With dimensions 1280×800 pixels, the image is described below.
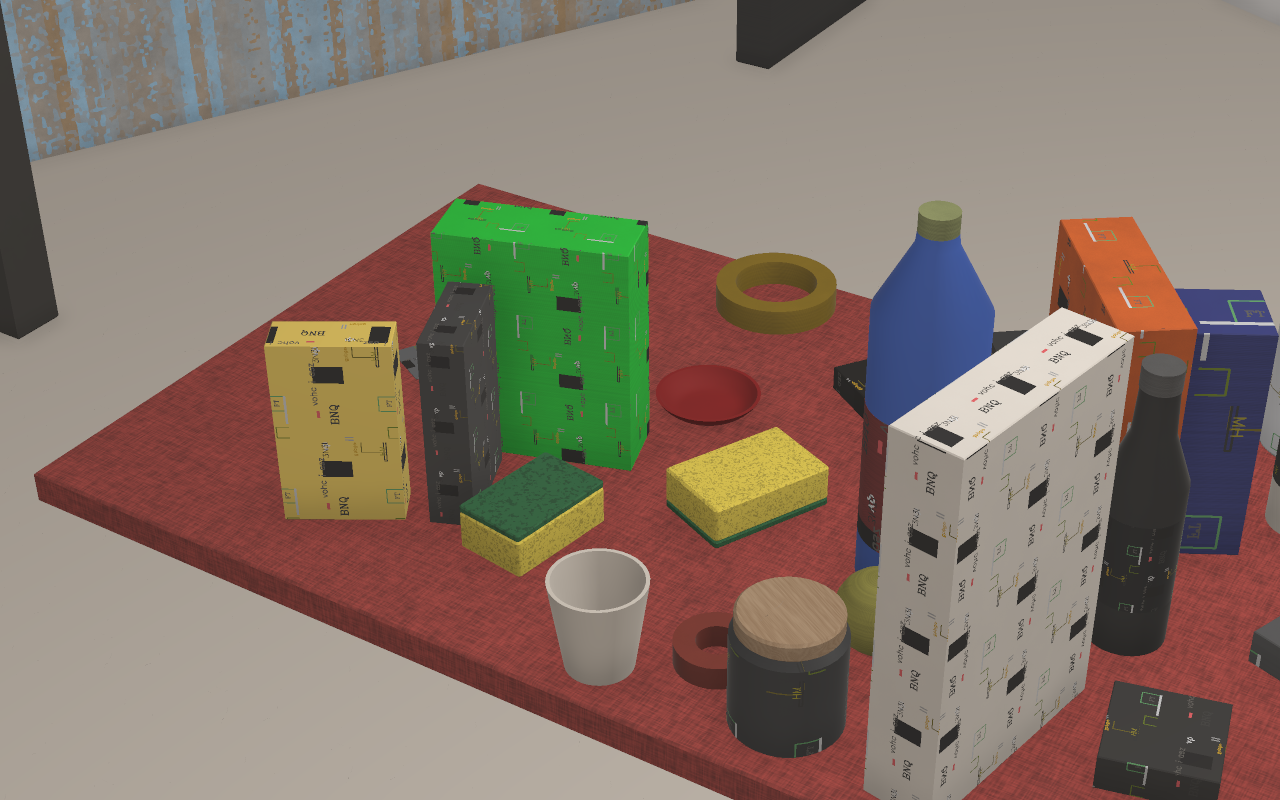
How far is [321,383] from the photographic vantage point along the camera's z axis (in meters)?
1.586

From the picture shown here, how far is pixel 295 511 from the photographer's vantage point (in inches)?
65.02

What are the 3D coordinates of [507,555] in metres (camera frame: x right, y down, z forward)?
(-0.102, 0.119, 1.586)

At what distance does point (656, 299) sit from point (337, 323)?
433 millimetres

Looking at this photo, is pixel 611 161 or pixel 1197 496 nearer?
pixel 1197 496

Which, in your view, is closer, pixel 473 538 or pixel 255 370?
pixel 473 538

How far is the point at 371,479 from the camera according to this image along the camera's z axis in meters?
1.633

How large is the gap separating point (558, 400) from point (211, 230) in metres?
2.364

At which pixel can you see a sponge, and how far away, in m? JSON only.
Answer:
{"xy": [746, 487], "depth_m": 1.625}

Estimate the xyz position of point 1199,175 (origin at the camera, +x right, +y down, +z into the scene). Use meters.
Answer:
(1.101, -0.442, 4.072)

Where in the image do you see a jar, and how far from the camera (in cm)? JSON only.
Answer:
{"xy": [788, 667], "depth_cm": 137.0}

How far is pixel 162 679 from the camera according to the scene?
2820 mm

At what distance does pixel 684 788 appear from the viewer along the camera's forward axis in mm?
2633

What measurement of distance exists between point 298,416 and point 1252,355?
719 mm

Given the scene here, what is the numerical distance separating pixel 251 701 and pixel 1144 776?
1.656 m

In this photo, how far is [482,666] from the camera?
150.8 cm

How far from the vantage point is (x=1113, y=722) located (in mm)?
1404

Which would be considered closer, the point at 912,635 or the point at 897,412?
the point at 912,635

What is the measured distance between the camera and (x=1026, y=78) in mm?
4468
